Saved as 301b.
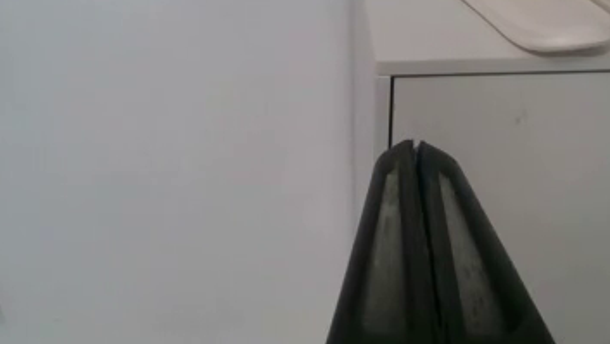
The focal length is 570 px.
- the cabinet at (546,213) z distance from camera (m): 0.367
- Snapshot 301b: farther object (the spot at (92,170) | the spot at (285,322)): spot at (285,322)
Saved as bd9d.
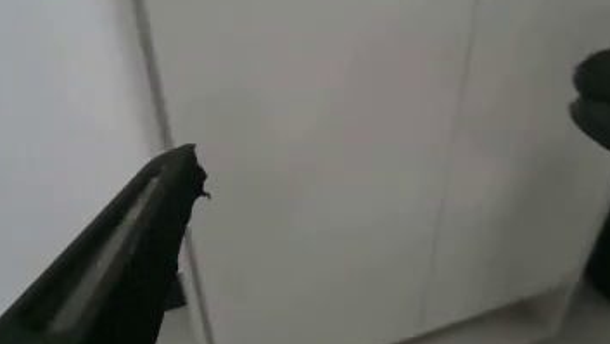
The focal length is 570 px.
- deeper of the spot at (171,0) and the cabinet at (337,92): cabinet at (337,92)
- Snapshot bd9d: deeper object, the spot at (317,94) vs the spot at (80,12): spot at (80,12)
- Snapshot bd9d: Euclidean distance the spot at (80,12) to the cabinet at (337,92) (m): 0.278
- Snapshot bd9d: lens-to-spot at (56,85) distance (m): 0.556
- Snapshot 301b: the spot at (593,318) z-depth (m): 0.444
